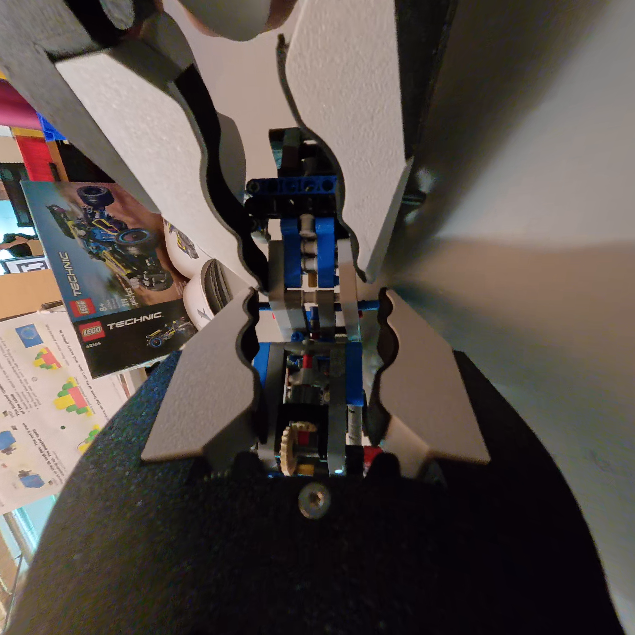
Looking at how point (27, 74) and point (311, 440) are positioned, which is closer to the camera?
point (27, 74)

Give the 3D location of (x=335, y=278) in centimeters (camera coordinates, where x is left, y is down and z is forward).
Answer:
(-0.9, -1.9, 12.8)

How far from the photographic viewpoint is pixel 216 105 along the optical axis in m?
0.228

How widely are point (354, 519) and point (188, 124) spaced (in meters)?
0.098

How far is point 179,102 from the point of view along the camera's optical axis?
6.6 centimetres

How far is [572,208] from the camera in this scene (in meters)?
0.090

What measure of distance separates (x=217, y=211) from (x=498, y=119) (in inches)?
4.21

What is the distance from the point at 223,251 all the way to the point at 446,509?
4.11 inches

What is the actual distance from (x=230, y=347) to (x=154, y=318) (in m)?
0.318

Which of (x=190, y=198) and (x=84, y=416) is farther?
(x=84, y=416)

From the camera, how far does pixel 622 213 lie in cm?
8.2

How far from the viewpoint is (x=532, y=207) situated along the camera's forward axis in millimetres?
97

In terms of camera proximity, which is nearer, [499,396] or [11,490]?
[499,396]

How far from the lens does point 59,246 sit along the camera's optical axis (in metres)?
0.320

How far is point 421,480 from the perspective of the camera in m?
0.066

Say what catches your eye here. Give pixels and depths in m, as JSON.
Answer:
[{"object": "sheet", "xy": [37, 395], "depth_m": 0.404}, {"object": "tan toothed gear", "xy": [288, 446], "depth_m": 0.113}, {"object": "printed cardboard box", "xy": [106, 261], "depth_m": 0.340}]

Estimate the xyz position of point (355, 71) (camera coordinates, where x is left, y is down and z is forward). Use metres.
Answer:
(-0.009, -0.056, 0.061)

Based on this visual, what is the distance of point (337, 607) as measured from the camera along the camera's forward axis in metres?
0.038
